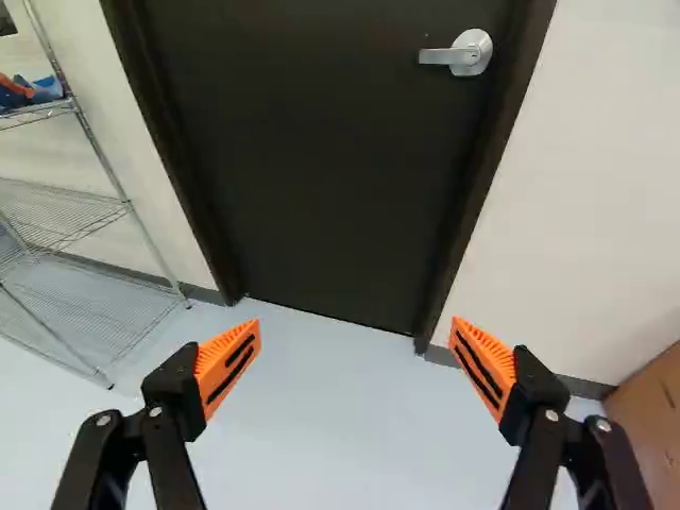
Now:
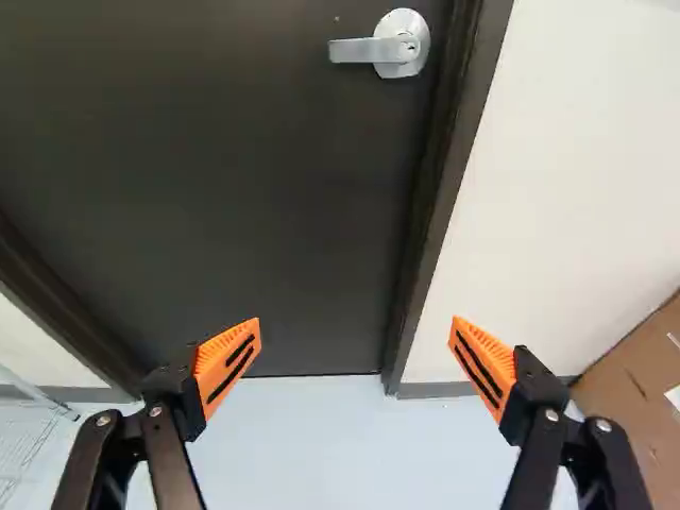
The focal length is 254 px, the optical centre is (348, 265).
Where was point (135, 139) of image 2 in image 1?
[282, 109]
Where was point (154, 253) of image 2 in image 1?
[272, 192]
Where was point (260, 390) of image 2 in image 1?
[315, 322]
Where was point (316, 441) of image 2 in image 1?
[349, 367]
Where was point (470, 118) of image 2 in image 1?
[512, 106]
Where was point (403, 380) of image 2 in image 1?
[431, 344]
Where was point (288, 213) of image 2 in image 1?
[367, 173]
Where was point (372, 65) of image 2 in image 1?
[448, 66]
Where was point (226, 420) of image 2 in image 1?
[287, 334]
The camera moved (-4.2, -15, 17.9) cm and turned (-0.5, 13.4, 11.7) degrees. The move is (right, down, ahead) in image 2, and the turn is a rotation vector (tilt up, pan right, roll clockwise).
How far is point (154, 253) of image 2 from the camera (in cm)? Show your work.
Same point in image 1: (272, 192)
Lens distortion: small
Corrected for the turn = (272, 192) rotated by (0.5, -13.4, -11.7) degrees = (185, 207)
Parallax in y = 207 - 253 = -46 px
Pixels from centre = 207 - 265 = -58 px
Depth = (focal length * move down - pixels from centre * move ahead) / parallax = (254 * (-15) - (-58) * 17.9) / (-46) = (-3810 - (-1038.2)) / (-46) = -2771.8 / (-46) = 60.3 cm
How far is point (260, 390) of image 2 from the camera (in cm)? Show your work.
Same point in image 1: (315, 322)
Lens distortion: small
Corrected for the turn = (315, 322) rotated by (0.5, -13.4, -11.7) degrees = (265, 335)
Parallax in y = 335 - 390 = -55 px
Pixels from centre = 335 - 265 = 70 px
Depth = (focal length * move down - pixels from centre * move ahead) / parallax = (254 * (-15) - 70 * 17.9) / (-55) = (-3810 - 1253) / (-55) = -5063 / (-55) = 92.1 cm
